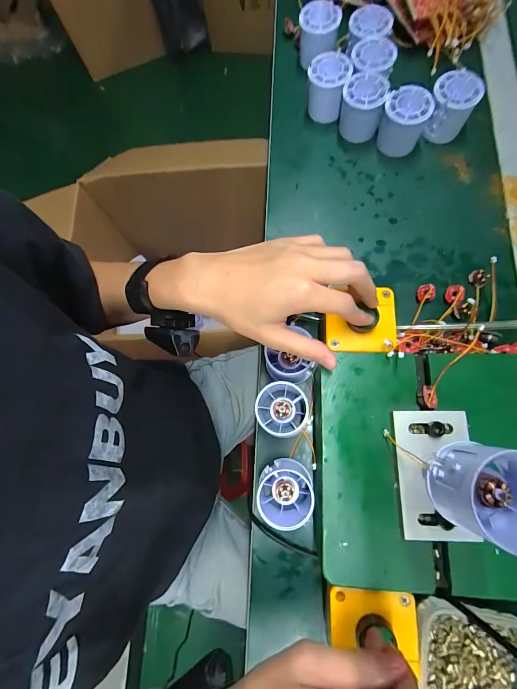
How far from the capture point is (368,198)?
410 mm

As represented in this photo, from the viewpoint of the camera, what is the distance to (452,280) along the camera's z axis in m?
0.36

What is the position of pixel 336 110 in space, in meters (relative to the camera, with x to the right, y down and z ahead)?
(0.105, -0.318, 0.427)

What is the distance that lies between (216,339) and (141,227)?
0.65 m

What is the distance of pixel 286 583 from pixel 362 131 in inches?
21.68

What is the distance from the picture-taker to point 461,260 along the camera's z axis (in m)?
0.38

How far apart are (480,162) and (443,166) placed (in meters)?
0.05

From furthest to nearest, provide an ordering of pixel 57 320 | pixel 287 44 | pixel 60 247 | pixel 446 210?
pixel 287 44
pixel 446 210
pixel 60 247
pixel 57 320

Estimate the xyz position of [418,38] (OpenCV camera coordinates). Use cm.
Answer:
(23.3, -44.5, 45.6)

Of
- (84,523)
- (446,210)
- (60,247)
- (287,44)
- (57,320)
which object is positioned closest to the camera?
(84,523)

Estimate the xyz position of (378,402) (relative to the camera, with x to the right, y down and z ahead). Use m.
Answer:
(0.107, 0.052, 0.278)

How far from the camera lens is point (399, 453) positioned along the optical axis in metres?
0.26

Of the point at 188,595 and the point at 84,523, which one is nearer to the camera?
the point at 84,523

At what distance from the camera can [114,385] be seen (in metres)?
0.26

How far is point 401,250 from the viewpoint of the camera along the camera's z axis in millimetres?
386

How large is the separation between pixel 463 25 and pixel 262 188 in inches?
19.39

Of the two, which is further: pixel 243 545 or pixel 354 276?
pixel 243 545

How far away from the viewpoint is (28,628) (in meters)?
0.17

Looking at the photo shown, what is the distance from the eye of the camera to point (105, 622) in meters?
0.24

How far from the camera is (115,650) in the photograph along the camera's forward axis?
261 millimetres

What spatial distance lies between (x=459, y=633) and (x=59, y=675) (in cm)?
31.9

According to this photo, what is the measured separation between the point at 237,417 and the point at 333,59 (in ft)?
1.75

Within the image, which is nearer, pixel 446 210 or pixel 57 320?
pixel 57 320
